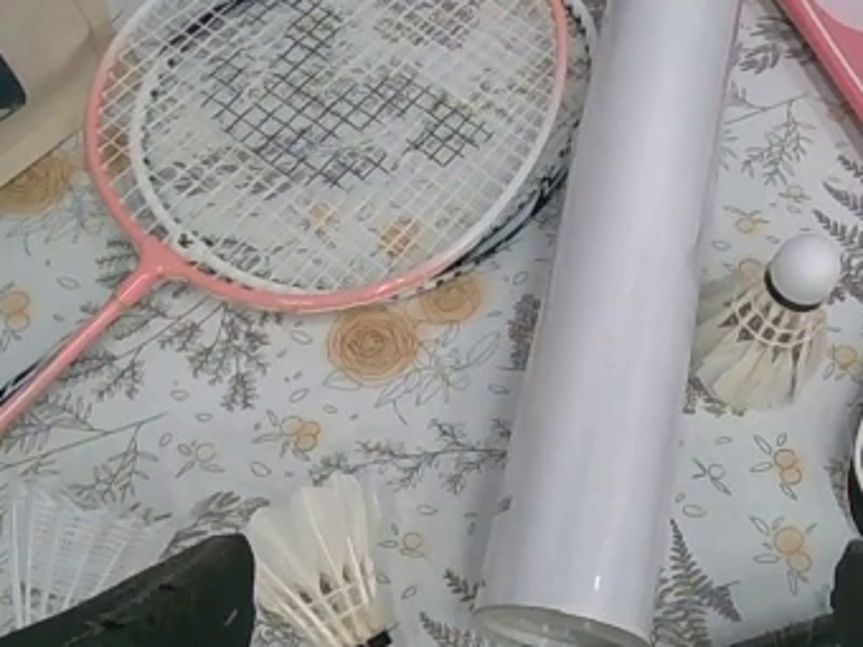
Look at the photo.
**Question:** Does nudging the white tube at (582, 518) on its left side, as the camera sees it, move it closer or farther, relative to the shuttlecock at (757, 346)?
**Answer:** closer

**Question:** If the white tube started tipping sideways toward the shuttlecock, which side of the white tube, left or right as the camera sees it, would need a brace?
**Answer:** right

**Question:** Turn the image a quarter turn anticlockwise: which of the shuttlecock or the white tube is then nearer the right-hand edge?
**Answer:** the white tube

